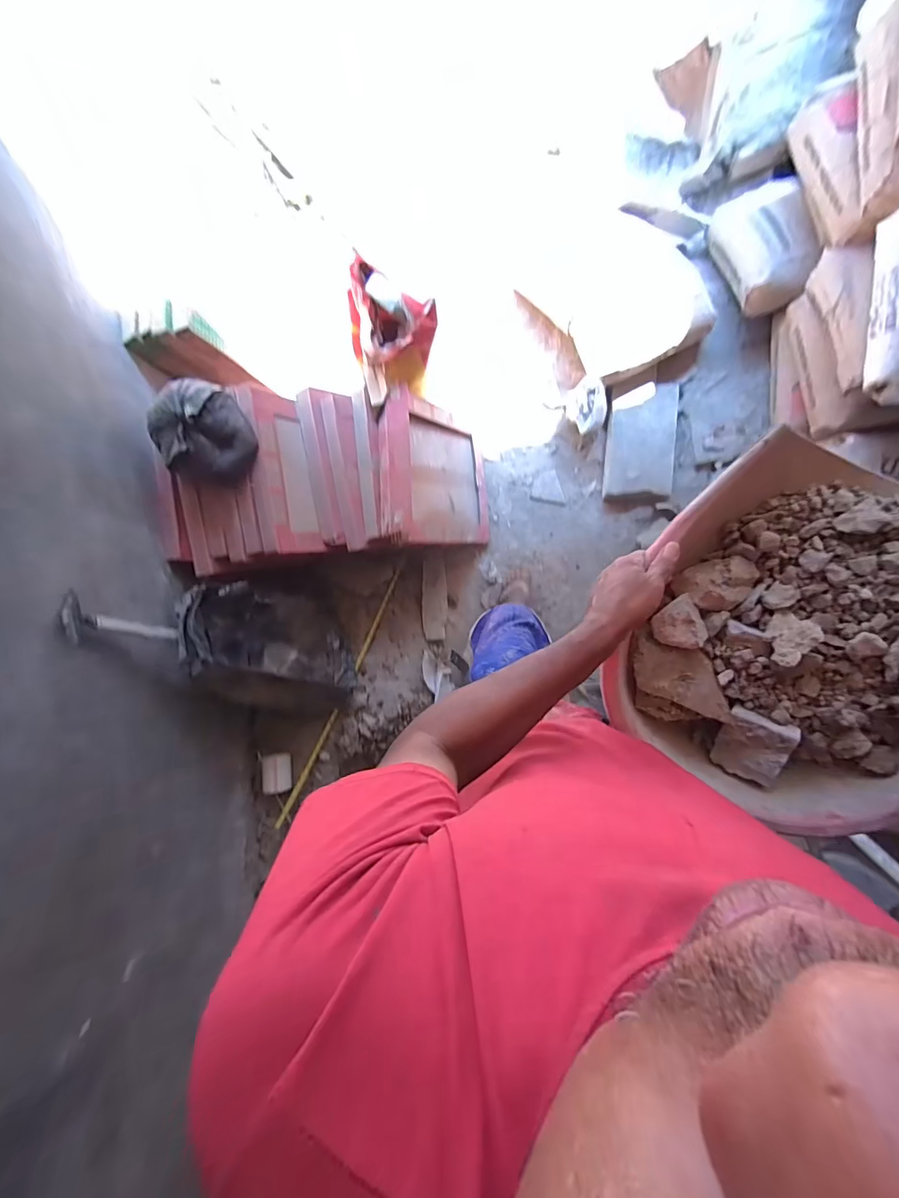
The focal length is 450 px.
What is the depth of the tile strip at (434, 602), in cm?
151.7
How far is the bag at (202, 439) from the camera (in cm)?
103.5
